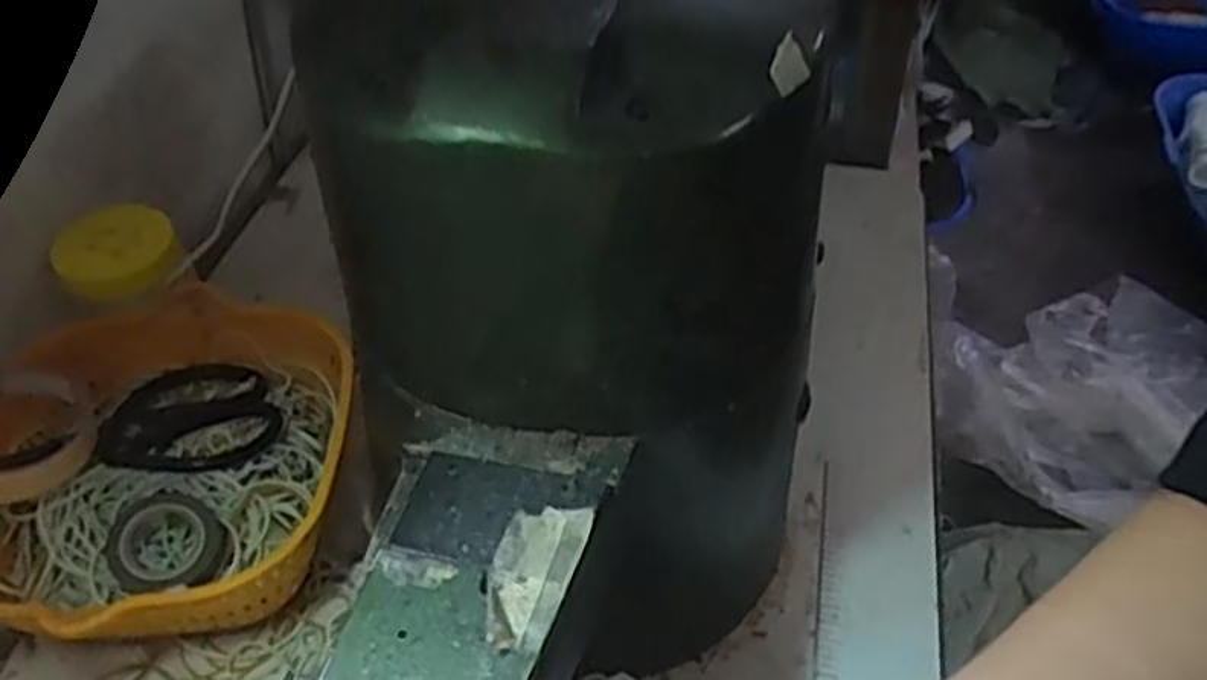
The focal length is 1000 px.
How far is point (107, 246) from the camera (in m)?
0.587
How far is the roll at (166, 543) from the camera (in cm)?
51.1
